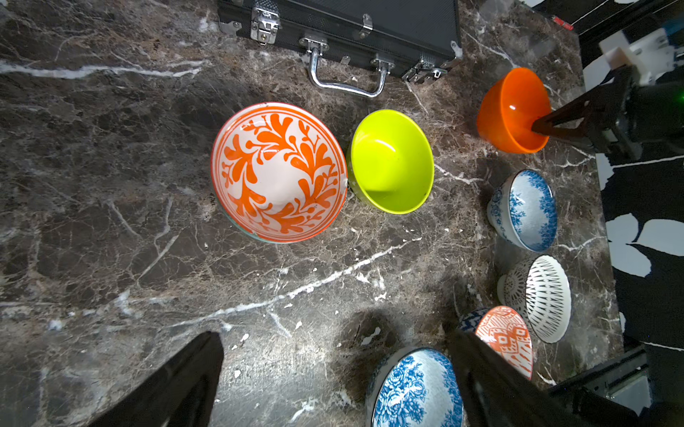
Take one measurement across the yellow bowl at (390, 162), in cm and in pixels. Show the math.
Actual size: about 10.5 cm
Edge pixels: (351, 144), (433, 179)
Apparent size = sqrt((433 - 351)^2 + (179 - 144)^2) = 89 px
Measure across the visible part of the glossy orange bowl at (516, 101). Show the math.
Actual size: about 11.7 cm
Edge pixels: (510, 152), (519, 67)
Apparent size = sqrt((519 - 510)^2 + (152 - 67)^2) = 85 px
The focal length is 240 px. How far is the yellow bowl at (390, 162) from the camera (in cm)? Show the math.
Depth = focal length * actual size / apparent size = 240 * 10.5 / 89 = 28.3 cm
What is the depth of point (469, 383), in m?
0.086
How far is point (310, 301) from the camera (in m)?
0.265
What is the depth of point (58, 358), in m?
0.184
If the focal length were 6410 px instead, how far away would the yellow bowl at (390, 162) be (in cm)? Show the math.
Depth = focal length * actual size / apparent size = 6410 * 10.5 / 89 = 756.2 cm
